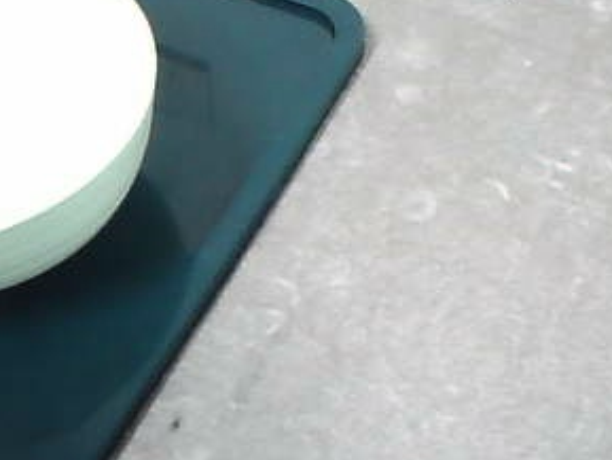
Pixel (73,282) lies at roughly 32 cm from the camera.
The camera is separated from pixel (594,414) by 29 cm.
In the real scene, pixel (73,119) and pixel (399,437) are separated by 16 cm, point to point.
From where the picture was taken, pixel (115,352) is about 30 cm away.
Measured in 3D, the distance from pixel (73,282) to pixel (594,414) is 17 cm.
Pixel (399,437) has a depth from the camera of 29 cm.
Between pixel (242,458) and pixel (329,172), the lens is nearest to pixel (242,458).
